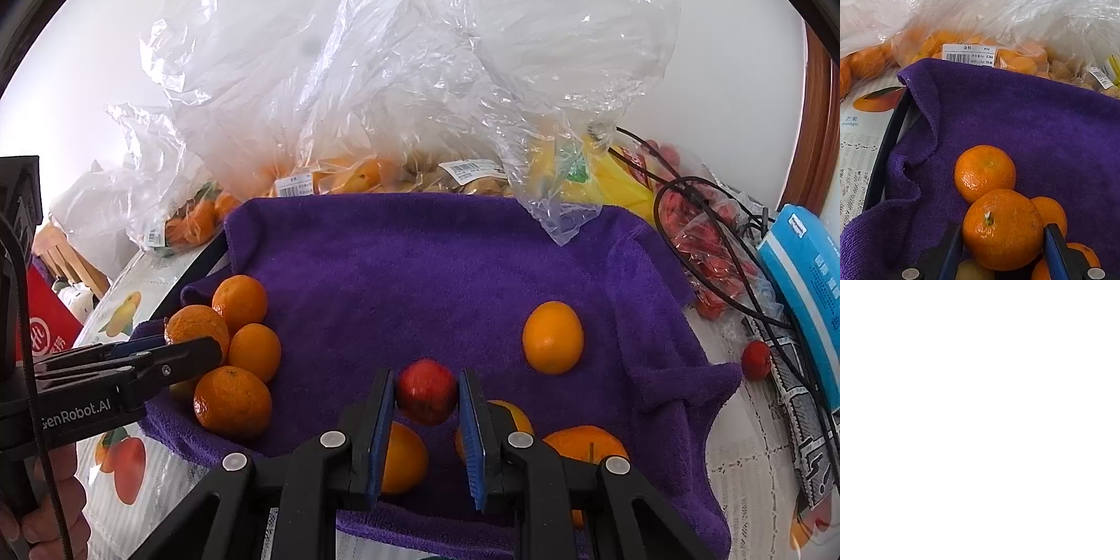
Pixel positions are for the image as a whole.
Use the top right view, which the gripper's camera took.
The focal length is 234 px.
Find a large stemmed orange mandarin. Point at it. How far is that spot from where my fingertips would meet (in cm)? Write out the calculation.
Where the fingertips would meet: at (1002, 231), depth ≈ 13.1 cm
Large stemmed orange mandarin: at (1002, 229), depth ≈ 10.2 cm
Ahead = object depth − fingertip depth = 10.2 − 13.1 = -2.9 cm
Right of the fingertips ≈ 0.0 cm
Down from the fingertips ≈ -0.8 cm
Straight-line distance = √(ahead² + right² + down²) = √((-2.9)² + 0.0² + (-0.8)²) = 3.0 cm
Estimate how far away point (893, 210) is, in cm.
12.4
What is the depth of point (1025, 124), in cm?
22.1
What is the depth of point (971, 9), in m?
0.161
